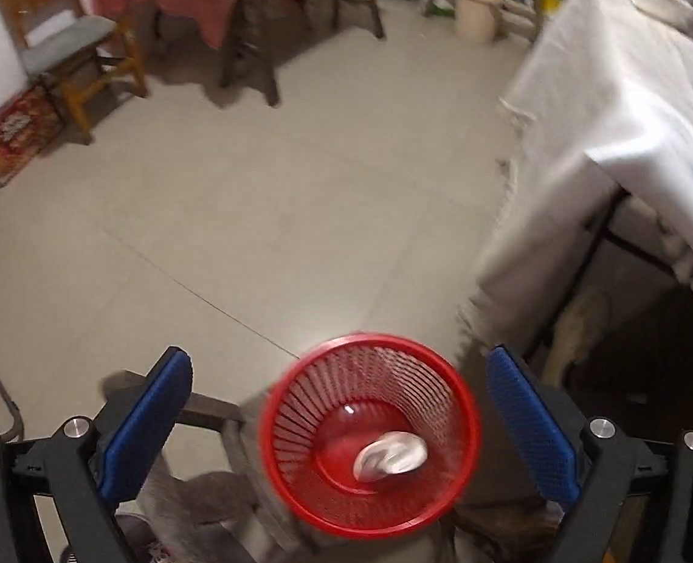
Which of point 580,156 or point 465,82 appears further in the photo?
point 465,82

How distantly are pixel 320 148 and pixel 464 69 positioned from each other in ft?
2.54

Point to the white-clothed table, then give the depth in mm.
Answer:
(644,112), 124 mm

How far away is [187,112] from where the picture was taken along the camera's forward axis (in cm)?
112.5

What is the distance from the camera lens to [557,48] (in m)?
0.56

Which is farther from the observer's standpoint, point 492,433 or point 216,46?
point 216,46

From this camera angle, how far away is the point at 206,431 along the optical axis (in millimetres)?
648

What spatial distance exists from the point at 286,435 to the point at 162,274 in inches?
24.48

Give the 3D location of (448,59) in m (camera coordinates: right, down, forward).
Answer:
(0.431, -0.910, 1.320)

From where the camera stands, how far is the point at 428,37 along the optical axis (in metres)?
1.43

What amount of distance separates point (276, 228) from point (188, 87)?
820mm

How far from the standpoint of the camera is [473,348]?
728 mm

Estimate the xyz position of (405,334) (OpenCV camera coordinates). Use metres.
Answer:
(0.118, 0.107, 0.747)

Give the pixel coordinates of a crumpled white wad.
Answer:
(391, 455)

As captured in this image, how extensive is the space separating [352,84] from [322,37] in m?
0.44

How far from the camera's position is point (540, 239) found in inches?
8.25

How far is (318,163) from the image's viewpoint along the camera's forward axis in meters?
0.98

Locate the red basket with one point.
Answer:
[370, 434]

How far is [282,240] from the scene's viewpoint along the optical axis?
85.9 centimetres

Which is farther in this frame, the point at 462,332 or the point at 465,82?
the point at 465,82
